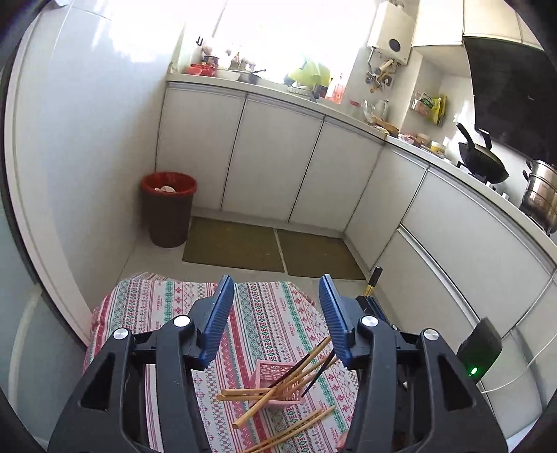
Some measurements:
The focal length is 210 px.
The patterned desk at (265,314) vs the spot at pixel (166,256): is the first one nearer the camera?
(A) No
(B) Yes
B
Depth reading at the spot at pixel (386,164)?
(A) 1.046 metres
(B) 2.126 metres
A
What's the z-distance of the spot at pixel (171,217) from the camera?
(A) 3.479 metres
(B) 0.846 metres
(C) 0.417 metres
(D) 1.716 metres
B
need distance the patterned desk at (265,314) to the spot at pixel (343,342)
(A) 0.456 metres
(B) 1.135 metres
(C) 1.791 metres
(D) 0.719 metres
A
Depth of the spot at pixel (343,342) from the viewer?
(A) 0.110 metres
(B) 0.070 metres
B
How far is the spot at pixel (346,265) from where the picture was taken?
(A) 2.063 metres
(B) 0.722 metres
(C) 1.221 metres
C
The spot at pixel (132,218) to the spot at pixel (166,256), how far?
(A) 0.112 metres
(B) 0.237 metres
B
